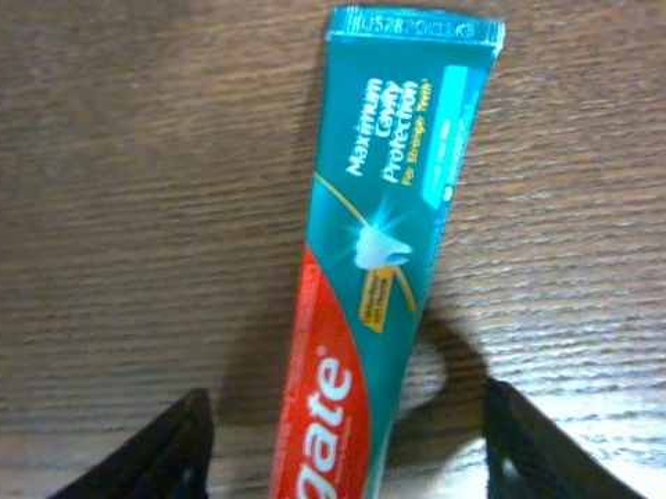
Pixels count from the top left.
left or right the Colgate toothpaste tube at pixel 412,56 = right
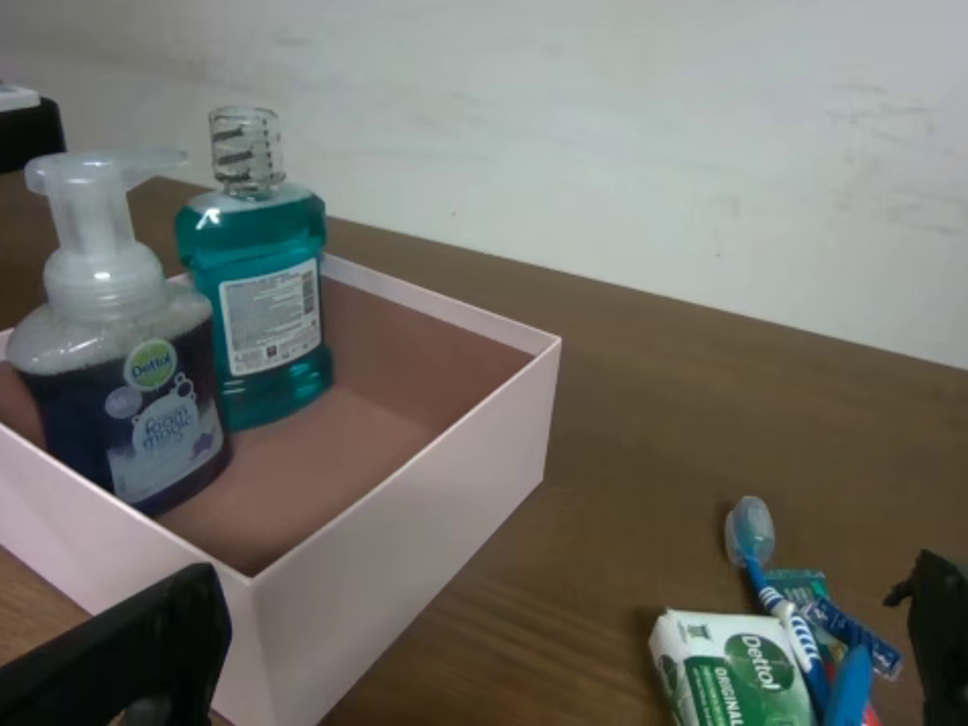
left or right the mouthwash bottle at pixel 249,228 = left
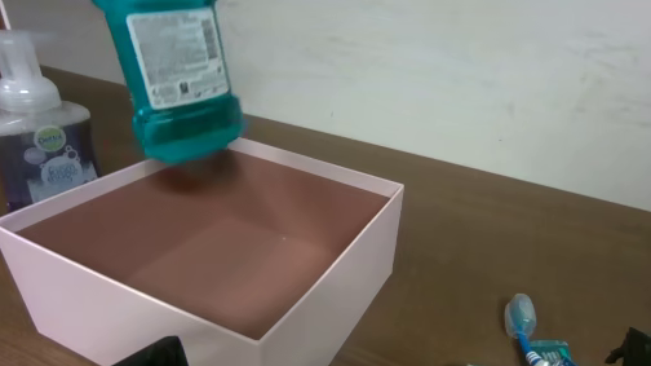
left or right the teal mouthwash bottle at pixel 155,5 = left
